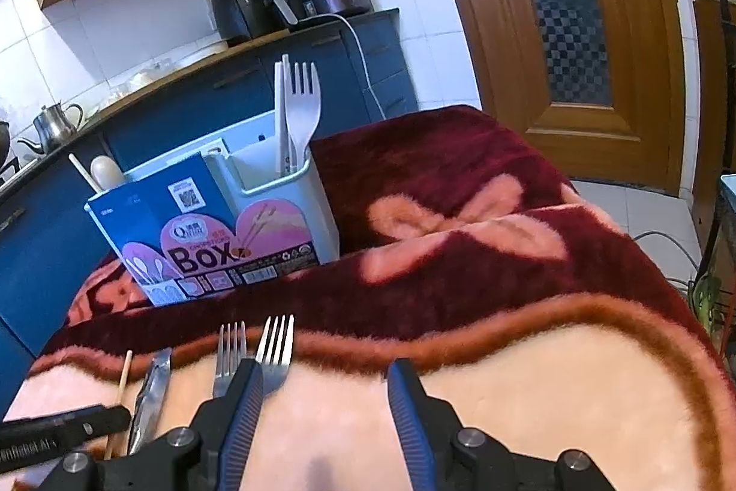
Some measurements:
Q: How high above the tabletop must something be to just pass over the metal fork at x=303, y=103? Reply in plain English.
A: Its top is 12.9 centimetres up.
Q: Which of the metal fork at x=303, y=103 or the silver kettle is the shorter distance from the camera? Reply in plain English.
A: Going with the metal fork.
